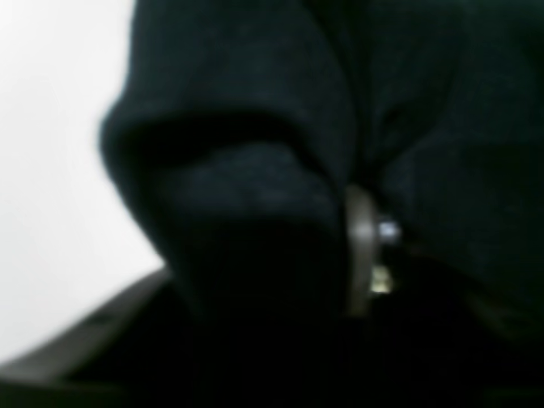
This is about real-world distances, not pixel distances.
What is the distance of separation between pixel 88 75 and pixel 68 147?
30mm

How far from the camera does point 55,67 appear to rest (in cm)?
12.4

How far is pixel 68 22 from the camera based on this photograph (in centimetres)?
11.7

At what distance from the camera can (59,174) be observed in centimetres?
13.7

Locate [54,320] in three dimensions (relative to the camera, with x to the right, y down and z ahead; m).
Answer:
(-0.107, 0.058, 0.165)

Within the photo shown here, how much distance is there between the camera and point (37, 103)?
0.131m

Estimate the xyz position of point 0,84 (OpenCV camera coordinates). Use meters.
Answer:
(-0.108, -0.048, 0.136)

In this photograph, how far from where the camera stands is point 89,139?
0.414ft

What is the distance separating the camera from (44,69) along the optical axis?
4.95 inches

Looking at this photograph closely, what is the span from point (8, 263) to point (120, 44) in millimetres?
127

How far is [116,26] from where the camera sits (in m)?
0.110

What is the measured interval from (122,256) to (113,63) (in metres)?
0.075

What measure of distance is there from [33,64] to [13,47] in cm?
1.1

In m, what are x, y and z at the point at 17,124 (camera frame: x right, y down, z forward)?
(-0.104, -0.032, 0.138)

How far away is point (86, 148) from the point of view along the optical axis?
5.05 inches

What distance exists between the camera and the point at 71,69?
0.121m
